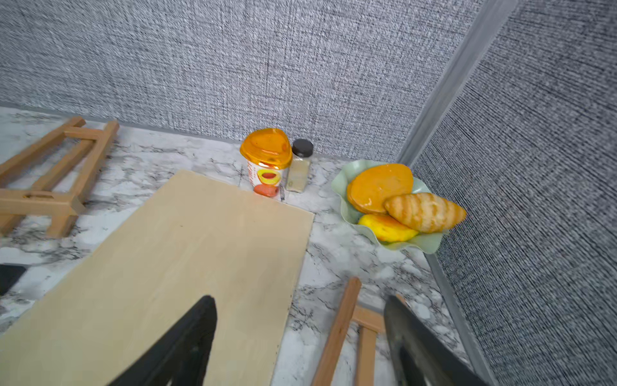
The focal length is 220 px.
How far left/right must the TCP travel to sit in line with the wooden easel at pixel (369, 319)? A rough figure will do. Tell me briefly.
Looks like 10 centimeters to the right.
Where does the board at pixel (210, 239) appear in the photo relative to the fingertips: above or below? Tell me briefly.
In the photo, the board at pixel (210, 239) is above the fingertips.
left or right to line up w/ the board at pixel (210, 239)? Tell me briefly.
Left for the board.
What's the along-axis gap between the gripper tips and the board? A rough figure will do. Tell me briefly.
24 centimeters or so.
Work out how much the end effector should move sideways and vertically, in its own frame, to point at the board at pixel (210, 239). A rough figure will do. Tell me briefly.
It's 16 centimeters to the left and 16 centimeters down.
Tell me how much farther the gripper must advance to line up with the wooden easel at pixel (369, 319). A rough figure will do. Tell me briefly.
About 13 centimeters along the axis.
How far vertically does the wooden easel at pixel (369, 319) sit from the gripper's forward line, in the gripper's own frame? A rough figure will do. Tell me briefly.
Looks like 21 centimeters down.
